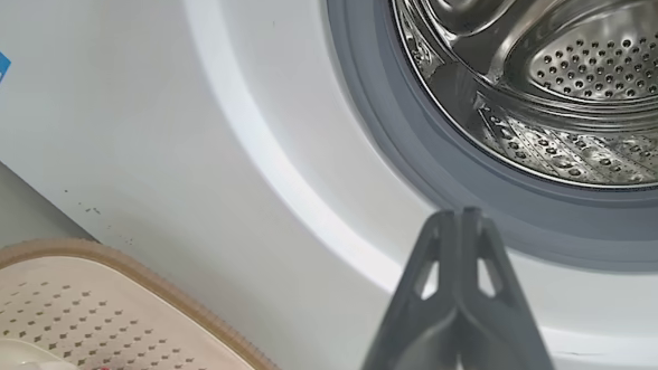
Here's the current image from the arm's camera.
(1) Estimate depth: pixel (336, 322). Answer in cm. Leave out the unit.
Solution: 47.8
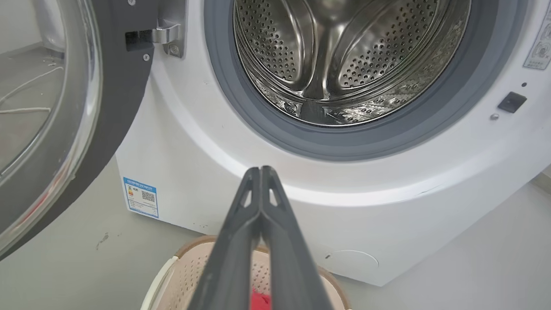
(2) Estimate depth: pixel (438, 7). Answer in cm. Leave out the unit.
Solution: 57.7
